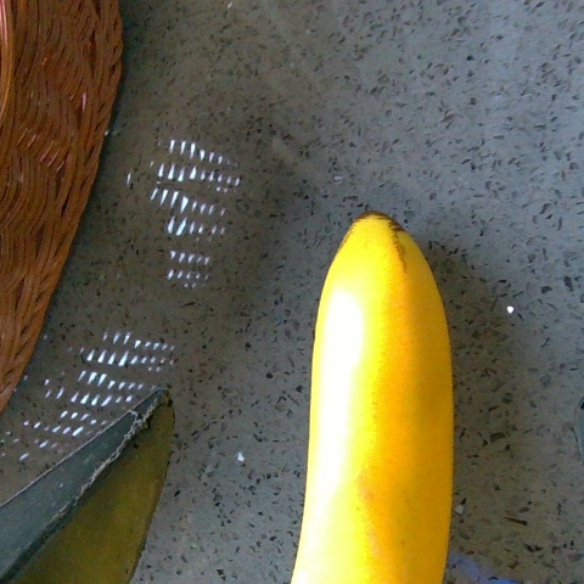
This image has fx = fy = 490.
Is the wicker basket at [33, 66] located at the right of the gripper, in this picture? Nope
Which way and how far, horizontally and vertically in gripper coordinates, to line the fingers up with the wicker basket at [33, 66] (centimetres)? 9.6 left, 5.8 up
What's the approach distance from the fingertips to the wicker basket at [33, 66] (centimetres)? 7.9
